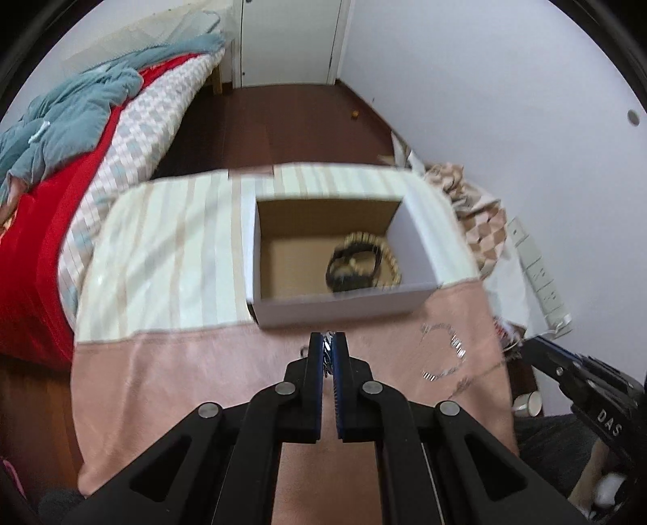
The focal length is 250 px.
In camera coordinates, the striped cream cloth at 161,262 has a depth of 26 cm.
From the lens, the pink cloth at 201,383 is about 21 cm away.
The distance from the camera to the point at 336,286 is 27 cm.
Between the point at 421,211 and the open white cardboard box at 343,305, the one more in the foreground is the open white cardboard box at 343,305.
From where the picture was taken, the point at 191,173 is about 98 cm away.
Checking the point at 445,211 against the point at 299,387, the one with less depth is the point at 299,387.
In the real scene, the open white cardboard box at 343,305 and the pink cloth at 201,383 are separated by 16 cm, point to point.
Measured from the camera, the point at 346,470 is 18 cm away.
